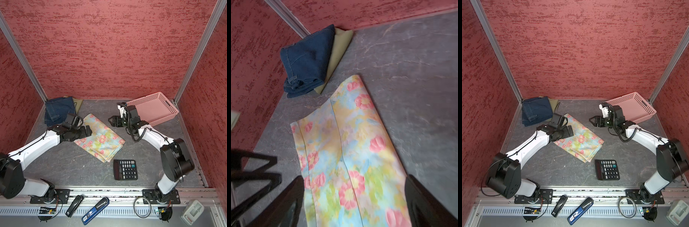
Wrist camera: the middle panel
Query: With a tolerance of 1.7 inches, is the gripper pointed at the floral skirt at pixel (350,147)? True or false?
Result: false
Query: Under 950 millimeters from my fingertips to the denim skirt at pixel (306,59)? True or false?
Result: true
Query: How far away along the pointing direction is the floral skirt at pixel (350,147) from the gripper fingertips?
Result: 15.2 centimeters
